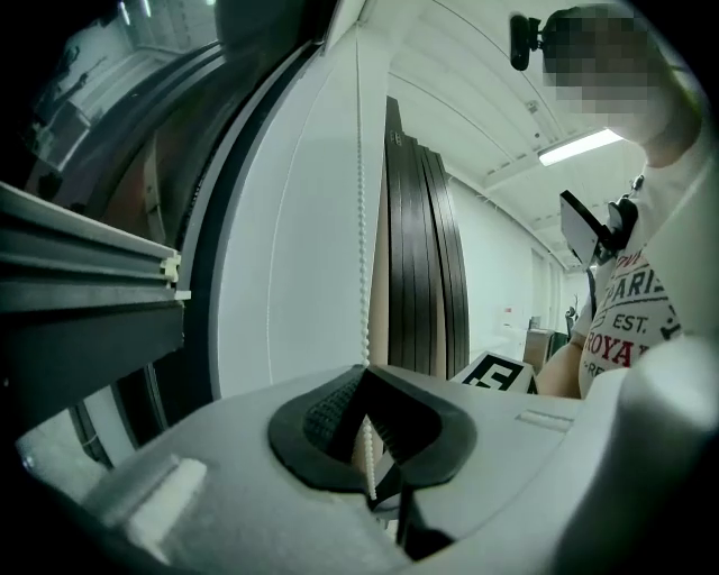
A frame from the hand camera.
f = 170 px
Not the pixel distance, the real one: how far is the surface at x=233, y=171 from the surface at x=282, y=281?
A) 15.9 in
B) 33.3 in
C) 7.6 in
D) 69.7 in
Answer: C)
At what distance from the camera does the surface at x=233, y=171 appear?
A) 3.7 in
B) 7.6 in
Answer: B)
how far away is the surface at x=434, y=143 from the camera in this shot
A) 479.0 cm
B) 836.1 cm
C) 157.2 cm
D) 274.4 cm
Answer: C)
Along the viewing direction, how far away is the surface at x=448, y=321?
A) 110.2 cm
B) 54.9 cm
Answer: B)
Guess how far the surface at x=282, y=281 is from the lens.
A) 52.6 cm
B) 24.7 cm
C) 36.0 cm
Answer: B)
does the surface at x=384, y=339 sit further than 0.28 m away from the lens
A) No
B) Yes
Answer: B)
